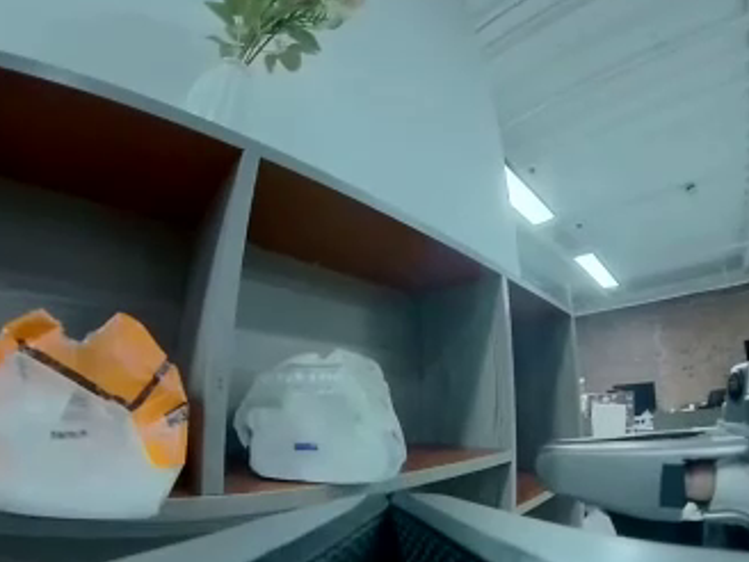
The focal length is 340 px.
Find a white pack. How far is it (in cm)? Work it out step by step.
Pixel: (318, 421)
Edge pixels: (319, 352), (319, 483)
Size in pixels = 483 - 352 = 131 px
Actual size ≈ 8.0 cm
Distance from the camera = focal length · actual size / size in pixels = 340 · 8.0 / 131 = 20.8 cm
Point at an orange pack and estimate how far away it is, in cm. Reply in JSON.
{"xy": [67, 416], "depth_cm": 11.5}
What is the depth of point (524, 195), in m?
2.039
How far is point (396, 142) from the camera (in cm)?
50.5
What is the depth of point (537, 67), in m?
1.516
